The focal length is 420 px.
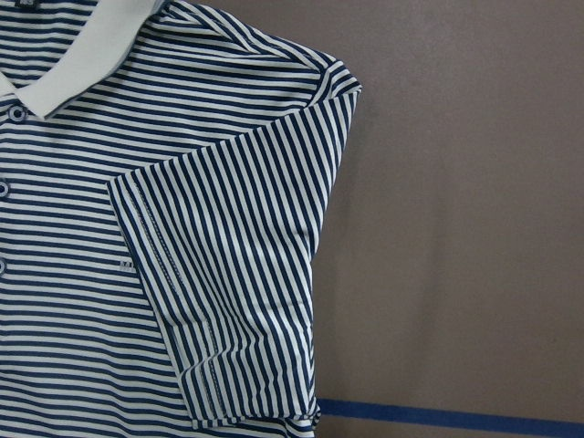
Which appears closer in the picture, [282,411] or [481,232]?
[282,411]

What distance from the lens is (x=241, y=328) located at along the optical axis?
0.250m

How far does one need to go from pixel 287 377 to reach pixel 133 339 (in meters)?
0.099

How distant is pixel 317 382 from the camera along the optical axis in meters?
0.259

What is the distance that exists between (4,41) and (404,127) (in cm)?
27.0

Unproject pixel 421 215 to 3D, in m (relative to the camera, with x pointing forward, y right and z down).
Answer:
(0.261, 0.079, -0.001)

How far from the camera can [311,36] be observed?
0.272 m

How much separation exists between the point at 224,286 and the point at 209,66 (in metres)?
0.139

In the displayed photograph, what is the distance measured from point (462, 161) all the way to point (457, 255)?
0.059 meters

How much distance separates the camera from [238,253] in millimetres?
253

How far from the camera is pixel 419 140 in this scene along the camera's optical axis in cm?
26.4

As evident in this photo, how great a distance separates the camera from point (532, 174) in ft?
0.848

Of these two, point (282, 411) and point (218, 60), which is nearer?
point (282, 411)

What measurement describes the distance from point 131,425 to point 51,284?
101mm

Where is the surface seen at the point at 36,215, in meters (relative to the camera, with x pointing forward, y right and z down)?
(0.266, -0.163, -0.001)

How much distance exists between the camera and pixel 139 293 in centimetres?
26.3

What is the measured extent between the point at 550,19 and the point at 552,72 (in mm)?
34

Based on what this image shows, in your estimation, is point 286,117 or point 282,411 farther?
point 286,117

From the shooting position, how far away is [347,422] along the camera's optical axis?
256 millimetres

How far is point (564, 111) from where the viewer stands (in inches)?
10.22

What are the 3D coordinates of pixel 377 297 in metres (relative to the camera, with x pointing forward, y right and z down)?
(0.260, 0.052, 0.049)
